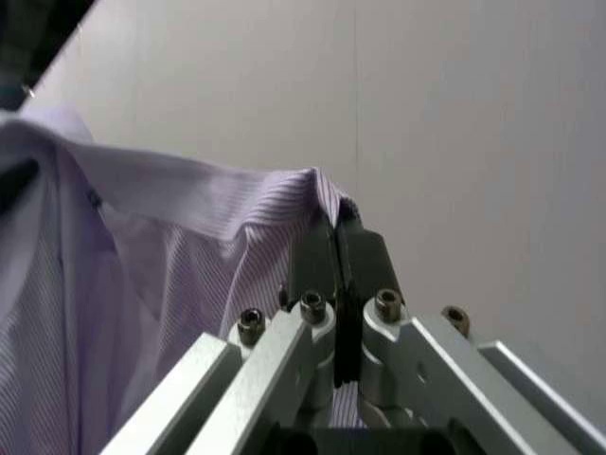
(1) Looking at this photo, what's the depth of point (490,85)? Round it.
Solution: 49 cm
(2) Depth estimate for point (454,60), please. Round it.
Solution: 53 cm
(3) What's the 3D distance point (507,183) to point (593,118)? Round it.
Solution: 11 cm
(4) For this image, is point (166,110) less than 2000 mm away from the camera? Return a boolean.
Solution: true
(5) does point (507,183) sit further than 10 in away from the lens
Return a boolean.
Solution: true
